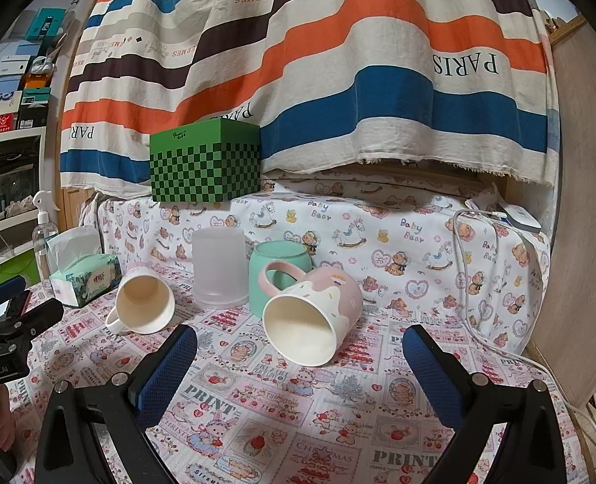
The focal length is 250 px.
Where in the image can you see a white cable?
(466, 288)

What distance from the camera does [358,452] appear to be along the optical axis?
131mm

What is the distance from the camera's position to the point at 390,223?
315 millimetres

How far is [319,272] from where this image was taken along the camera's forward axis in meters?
0.268

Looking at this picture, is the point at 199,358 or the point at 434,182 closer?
the point at 199,358

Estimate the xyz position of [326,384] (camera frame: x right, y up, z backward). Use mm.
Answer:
(27, -137, -208)

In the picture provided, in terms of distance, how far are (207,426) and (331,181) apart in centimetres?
41.1

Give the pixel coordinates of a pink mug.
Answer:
(312, 309)

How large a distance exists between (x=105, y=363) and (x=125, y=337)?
5.4cm

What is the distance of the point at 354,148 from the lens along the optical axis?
0.953 ft

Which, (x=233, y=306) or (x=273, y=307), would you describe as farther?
(x=233, y=306)

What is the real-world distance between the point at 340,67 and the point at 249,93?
0.210 meters

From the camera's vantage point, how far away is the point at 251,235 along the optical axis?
0.389 metres

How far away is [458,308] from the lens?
1.023ft

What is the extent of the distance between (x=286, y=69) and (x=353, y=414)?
0.454 metres

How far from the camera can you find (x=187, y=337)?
9.4cm

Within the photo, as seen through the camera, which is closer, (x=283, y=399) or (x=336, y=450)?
(x=336, y=450)

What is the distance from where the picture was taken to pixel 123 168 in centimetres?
46.6

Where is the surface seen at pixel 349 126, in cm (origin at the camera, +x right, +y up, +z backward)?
(7.0, 16.1, -31.0)
